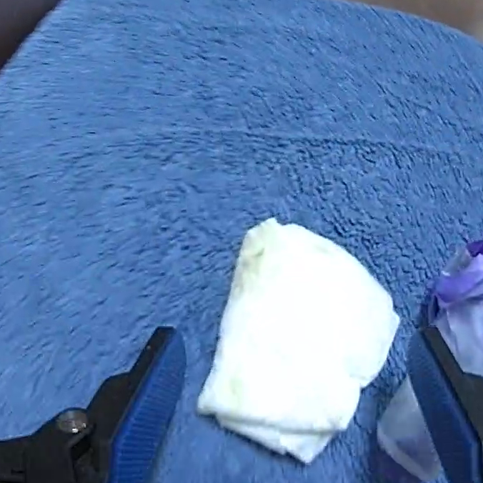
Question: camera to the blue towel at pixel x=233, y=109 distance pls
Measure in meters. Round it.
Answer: The blue towel at pixel x=233, y=109 lies at roughly 0.19 m from the camera.

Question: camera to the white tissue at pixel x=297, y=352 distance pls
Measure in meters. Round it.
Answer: The white tissue at pixel x=297, y=352 lies at roughly 0.12 m from the camera.

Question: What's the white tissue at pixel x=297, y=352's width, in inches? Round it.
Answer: The breadth of the white tissue at pixel x=297, y=352 is about 2 in.

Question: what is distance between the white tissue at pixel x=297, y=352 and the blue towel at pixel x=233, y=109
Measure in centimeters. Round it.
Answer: The Euclidean distance from the white tissue at pixel x=297, y=352 to the blue towel at pixel x=233, y=109 measures 11 cm.

